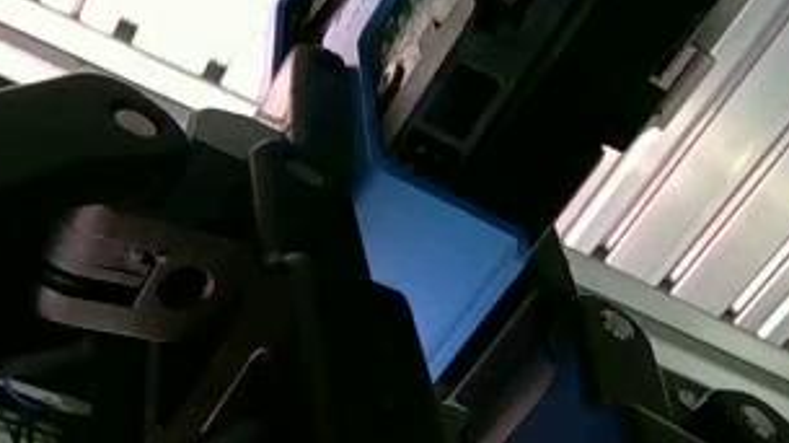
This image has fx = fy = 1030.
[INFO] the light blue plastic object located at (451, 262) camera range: 5.5 inches.
